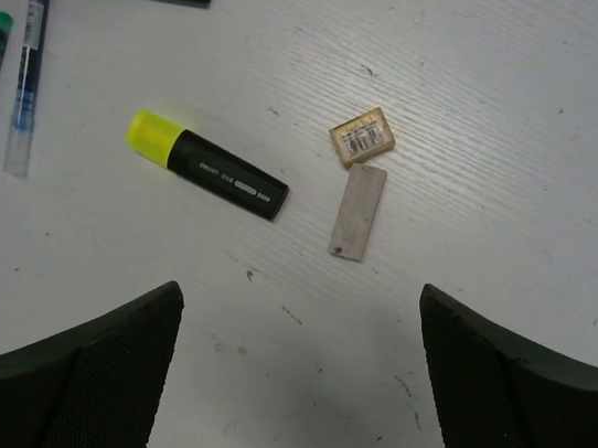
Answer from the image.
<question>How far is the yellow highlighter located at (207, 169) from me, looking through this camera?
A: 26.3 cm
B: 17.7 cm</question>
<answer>A</answer>
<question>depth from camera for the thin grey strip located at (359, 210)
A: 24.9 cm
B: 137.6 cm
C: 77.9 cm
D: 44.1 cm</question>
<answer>A</answer>
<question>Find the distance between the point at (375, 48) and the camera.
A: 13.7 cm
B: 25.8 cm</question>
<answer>B</answer>
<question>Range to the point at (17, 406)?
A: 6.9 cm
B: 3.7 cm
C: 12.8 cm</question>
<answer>A</answer>
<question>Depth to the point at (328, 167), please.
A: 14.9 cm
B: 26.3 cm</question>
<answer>B</answer>
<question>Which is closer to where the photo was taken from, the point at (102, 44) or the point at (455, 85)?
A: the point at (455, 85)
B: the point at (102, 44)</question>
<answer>A</answer>
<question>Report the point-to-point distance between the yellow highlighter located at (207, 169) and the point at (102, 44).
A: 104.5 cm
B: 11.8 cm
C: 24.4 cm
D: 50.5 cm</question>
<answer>B</answer>
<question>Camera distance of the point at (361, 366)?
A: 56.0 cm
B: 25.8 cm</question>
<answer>B</answer>
